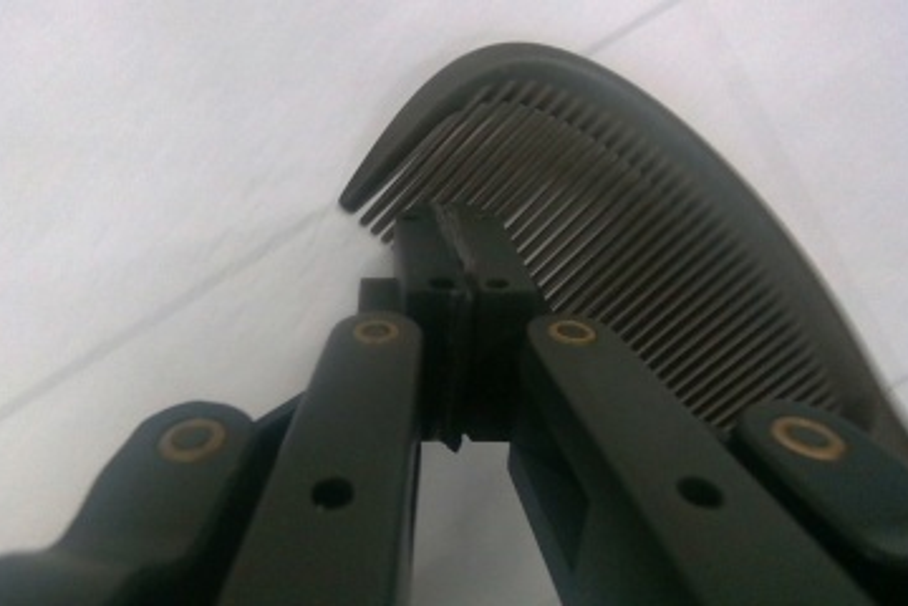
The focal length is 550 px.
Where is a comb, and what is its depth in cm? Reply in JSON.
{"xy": [525, 140], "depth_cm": 9.8}
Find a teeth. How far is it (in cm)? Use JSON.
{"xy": [634, 258], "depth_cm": 10.1}
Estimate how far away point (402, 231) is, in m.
0.096
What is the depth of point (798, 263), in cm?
10.2
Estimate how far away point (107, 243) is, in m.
0.104
